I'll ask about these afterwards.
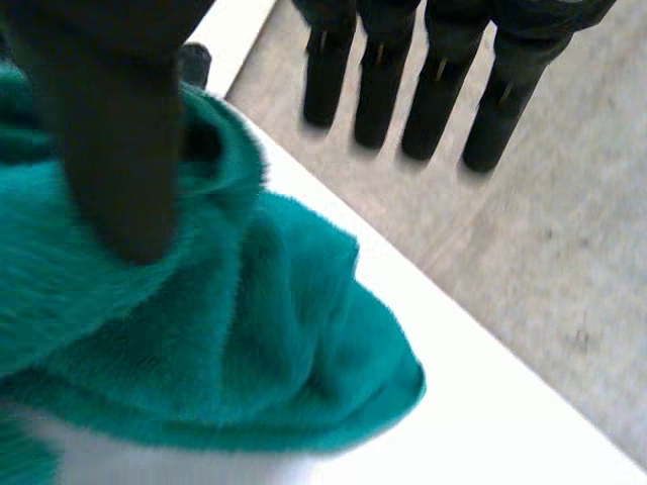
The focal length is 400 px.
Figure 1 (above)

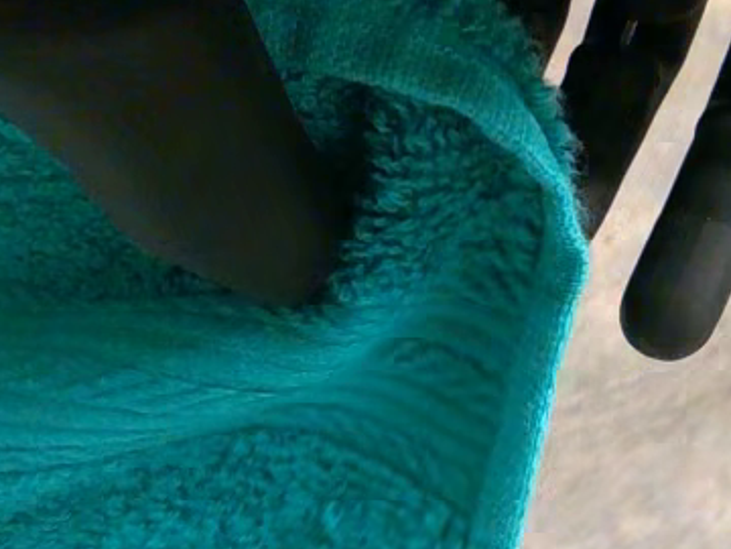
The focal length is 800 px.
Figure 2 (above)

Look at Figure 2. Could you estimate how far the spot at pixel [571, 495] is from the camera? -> 655 mm
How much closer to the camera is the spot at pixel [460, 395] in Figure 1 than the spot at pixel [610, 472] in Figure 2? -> 319 mm
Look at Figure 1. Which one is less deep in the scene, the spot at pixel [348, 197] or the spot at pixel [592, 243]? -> The spot at pixel [592, 243]
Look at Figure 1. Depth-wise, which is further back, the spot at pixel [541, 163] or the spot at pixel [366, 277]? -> The spot at pixel [541, 163]
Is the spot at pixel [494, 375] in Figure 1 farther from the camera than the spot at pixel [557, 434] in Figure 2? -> No
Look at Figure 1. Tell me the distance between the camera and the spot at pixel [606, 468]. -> 385 mm
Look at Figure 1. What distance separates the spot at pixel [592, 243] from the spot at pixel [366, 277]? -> 294 mm
